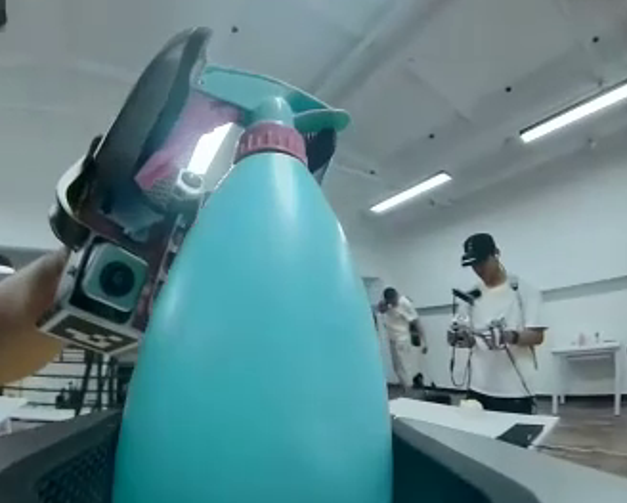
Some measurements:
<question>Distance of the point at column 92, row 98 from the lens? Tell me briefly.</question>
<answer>Depth: 3.29 m.</answer>
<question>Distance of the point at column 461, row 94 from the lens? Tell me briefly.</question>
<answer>Depth: 3.75 m.</answer>
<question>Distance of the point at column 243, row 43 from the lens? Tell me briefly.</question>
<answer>Depth: 3.01 m.</answer>
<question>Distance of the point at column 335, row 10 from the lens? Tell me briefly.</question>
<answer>Depth: 2.70 m.</answer>
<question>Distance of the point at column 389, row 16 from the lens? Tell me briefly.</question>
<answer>Depth: 2.58 m.</answer>
